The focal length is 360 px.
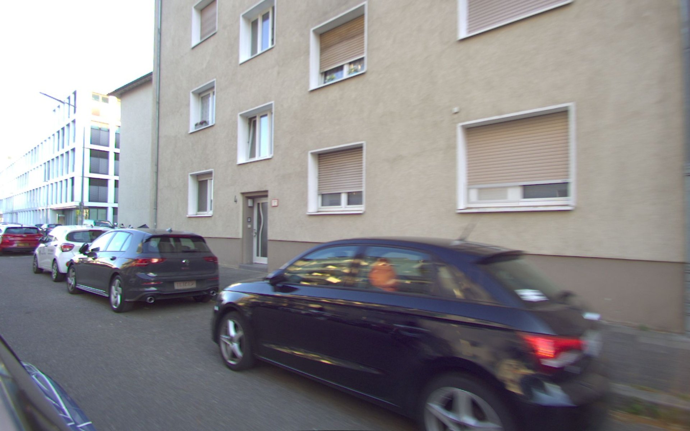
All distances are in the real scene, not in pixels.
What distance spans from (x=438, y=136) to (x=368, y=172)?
5.65ft

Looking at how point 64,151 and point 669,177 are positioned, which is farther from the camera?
point 64,151

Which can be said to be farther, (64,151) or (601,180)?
(64,151)

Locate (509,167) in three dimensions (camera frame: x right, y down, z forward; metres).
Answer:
(2.94, -0.79, 6.22)

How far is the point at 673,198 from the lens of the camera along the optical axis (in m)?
4.63

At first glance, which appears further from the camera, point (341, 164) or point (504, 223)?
point (341, 164)

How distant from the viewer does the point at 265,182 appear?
10.3 meters

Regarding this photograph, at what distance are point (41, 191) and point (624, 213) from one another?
72.5m

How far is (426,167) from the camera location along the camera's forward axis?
6935 millimetres

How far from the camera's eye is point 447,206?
21.7ft

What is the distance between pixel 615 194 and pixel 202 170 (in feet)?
38.3

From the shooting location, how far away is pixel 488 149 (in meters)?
6.43

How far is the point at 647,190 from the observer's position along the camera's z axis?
4794 millimetres

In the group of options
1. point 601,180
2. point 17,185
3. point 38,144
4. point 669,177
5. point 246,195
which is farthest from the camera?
point 17,185

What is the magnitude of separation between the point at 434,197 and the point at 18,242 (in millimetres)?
19568

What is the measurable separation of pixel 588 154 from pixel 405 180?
3.05 meters

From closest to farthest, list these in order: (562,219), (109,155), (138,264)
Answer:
1. (562,219)
2. (138,264)
3. (109,155)

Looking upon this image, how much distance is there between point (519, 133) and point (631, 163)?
1668 millimetres

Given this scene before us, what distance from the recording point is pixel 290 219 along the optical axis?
374 inches

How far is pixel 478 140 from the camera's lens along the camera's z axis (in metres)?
6.58

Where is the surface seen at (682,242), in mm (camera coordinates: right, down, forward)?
(4356, 350, 4547)

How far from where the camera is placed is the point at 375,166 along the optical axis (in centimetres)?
777

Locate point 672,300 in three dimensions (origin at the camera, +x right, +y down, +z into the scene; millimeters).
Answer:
(4253, 1065, 4575)
